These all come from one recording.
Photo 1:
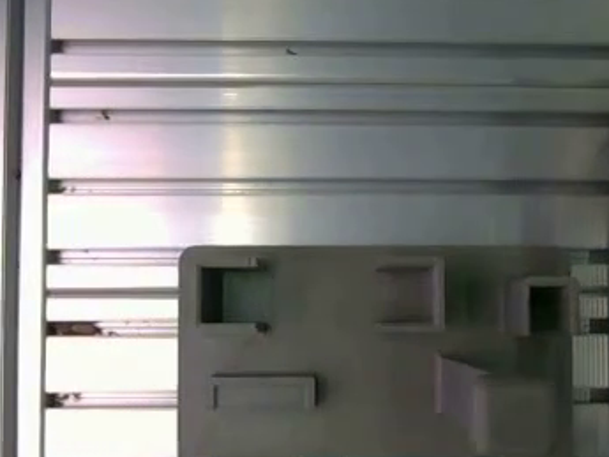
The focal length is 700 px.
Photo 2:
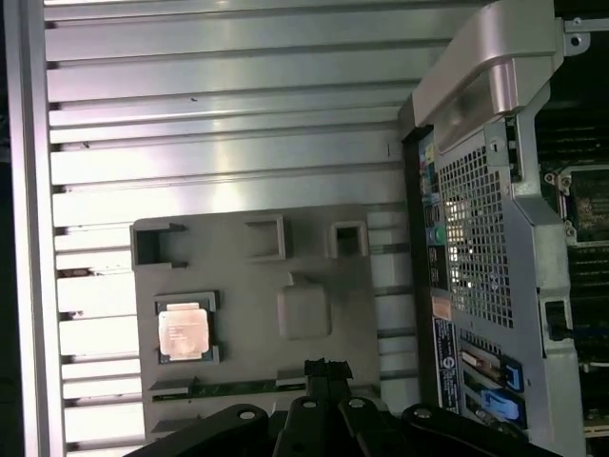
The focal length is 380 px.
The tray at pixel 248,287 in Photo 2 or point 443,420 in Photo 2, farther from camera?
The tray at pixel 248,287 in Photo 2 is the more distant one.
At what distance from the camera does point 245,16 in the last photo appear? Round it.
Somewhere near 36cm.
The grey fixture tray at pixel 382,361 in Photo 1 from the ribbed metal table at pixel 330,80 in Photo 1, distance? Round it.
My estimate is 16cm.
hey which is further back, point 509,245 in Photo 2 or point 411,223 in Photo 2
Point 411,223 in Photo 2 is more distant.
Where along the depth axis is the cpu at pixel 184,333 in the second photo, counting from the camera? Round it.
About 33cm from the camera.
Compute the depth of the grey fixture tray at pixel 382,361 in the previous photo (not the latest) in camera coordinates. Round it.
Somewhere near 38cm.
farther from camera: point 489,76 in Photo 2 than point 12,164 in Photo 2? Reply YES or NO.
NO
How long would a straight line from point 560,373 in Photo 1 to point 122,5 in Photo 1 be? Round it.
Roughly 32cm.
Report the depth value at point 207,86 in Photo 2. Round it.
That's 36cm.
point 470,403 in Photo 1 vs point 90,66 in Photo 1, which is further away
Point 90,66 in Photo 1 is more distant.
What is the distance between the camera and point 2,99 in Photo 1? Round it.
41cm, roughly.
